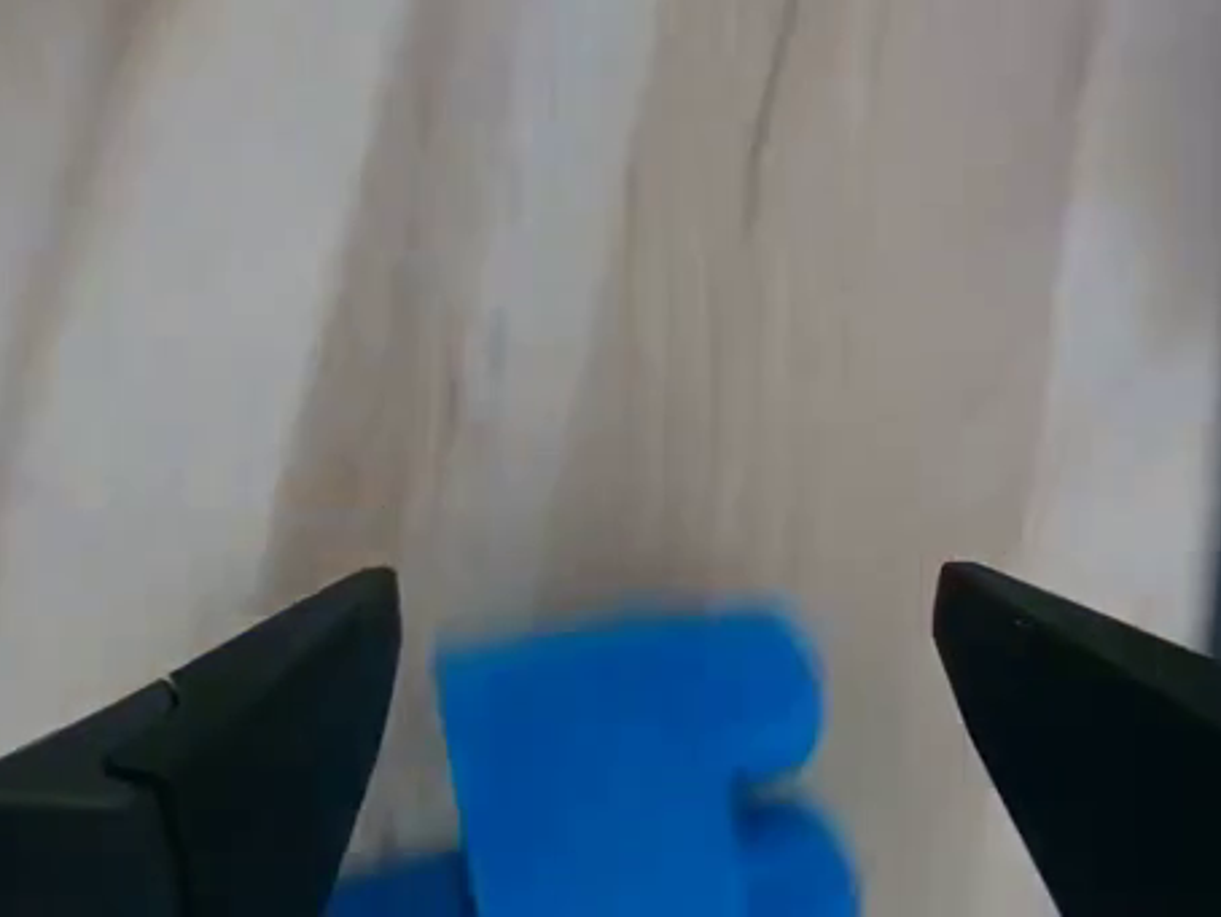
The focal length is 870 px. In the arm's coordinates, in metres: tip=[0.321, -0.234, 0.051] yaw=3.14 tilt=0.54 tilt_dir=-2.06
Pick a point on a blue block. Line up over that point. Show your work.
Blue block: at (630, 754)
Spot straight below the gripper: (561, 581)
Offset right in the picture: about 0.002 m
Offset up in the picture: about -0.025 m
Picture right, in the arm's axes = (cos(yaw), sin(yaw)) = (cos(3.14), sin(3.14)) = (-1.000, 0.002)
Picture up, in the arm's axes = (-sin(yaw), cos(yaw)) = (-0.002, -1.000)
Move = offset right * picture right + offset up * picture up = 0.002 * (-1.000, 0.002) + (-0.025) * (-0.002, -1.000) = (-0.002, 0.025) m
New position = tip + move = (0.321, -0.234) + (-0.002, 0.025) = (0.319, -0.209) m
Distance to move = sqrt((-0.002)^2 + 0.025^2) = 0.025 m
Lined up to begin with (within 0.02 m)? 0.025 >= 0.02, so no
